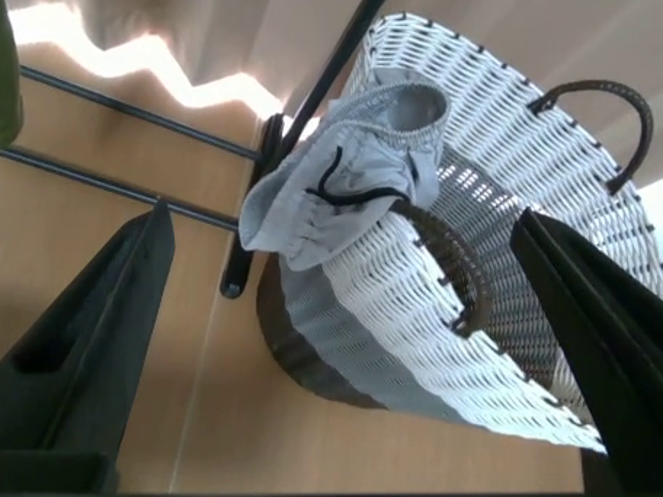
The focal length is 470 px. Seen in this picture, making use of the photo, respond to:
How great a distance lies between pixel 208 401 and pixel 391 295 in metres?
0.40

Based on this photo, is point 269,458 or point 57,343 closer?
point 57,343

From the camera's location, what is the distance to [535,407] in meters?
0.45

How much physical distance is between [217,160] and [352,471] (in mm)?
583

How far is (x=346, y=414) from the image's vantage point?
811mm

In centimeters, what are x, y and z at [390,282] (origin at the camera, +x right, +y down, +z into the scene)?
(5.8, 3.4, 46.8)

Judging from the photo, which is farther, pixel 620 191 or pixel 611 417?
pixel 620 191

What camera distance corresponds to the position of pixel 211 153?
832mm

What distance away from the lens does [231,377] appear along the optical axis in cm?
75.1

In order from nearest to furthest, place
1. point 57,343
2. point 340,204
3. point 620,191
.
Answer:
point 57,343 < point 340,204 < point 620,191

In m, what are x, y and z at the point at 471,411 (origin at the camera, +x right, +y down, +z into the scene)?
(0.159, 0.185, 0.540)

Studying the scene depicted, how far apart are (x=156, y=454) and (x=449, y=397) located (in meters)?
0.43

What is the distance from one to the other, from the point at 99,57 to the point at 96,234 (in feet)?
1.06

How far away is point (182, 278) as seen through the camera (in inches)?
29.86

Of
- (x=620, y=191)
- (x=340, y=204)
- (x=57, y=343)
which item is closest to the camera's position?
(x=57, y=343)

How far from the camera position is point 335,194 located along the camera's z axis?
446 millimetres

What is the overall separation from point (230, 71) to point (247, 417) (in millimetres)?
628

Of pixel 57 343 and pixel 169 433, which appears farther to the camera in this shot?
pixel 169 433

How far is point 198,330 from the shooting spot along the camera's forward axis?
2.463ft

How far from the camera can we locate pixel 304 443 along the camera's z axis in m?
0.77

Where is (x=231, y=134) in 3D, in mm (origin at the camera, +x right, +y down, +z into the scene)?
(-184, -210, 858)

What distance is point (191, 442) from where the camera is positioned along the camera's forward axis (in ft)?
2.29

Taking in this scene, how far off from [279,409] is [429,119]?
0.54 metres
